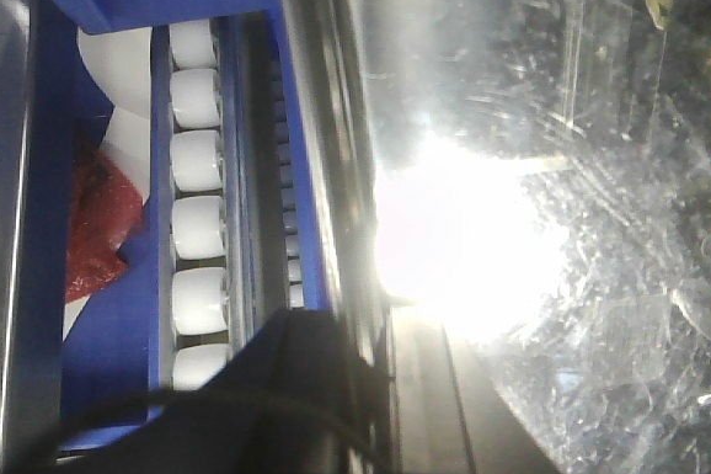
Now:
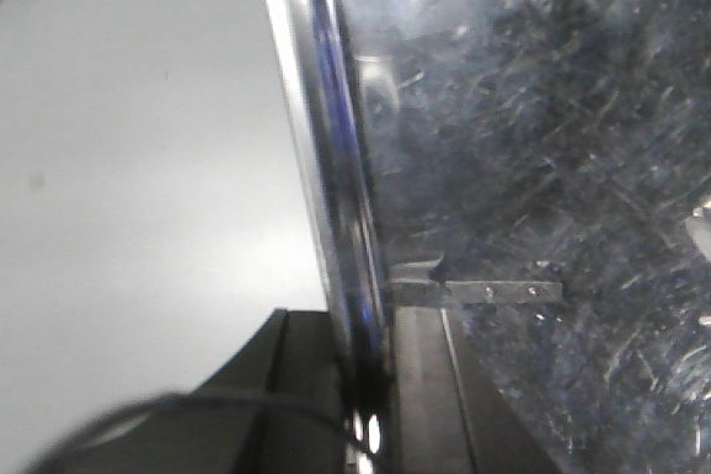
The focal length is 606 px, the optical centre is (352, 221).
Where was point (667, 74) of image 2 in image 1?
[656, 95]
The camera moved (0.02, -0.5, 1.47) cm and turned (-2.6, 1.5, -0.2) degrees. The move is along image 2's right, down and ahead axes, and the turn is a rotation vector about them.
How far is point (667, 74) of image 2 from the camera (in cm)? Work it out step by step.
In image 1: (656, 95)
Lens distortion: small
Without the rotation = (656, 95) rotated by (2.6, -1.5, 0.2) degrees = (640, 69)
Disparity in x = 640 - 667 = -27 px
Pixels from centre = 640 - 352 = 288 px
Depth = (focal length * move right - pixels from centre * move ahead) / disparity = (606 * 0.02 - 288 * 1.47) / (-27) = (12.12 - 423.36) / (-27) = -411.24 / (-27) = 15.2 cm
